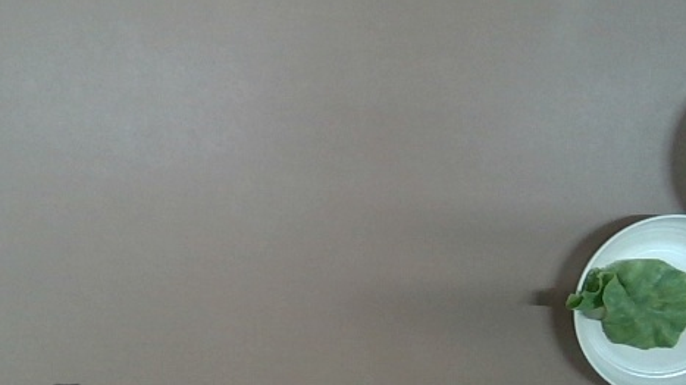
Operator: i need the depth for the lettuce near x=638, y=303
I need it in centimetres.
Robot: About 59.2 cm.
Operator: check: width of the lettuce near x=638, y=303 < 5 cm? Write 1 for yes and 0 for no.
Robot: 0
